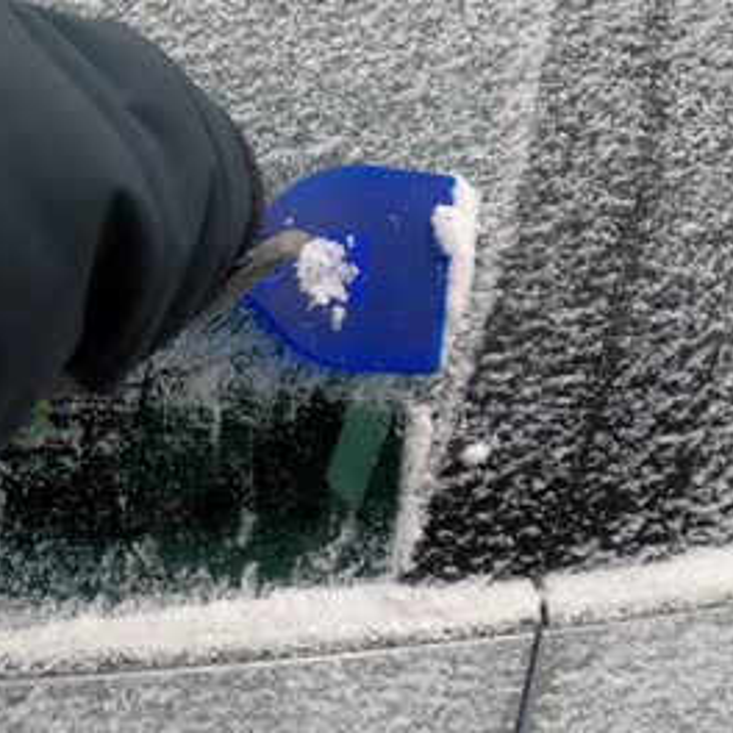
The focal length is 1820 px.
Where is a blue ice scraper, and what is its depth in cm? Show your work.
Pixel: (381, 270)
Edges: (362, 373), (365, 167)
Size in pixels = √((365 − 362)² + (373 − 167)²) = 206 px
True size ≈ 10.5 cm
Distance = focal length × true size ÷ size in pixels = 1820 × 10.5 ÷ 206 = 92.8 cm
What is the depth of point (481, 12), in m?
0.923
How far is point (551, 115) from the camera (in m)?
0.913
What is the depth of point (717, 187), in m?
0.899
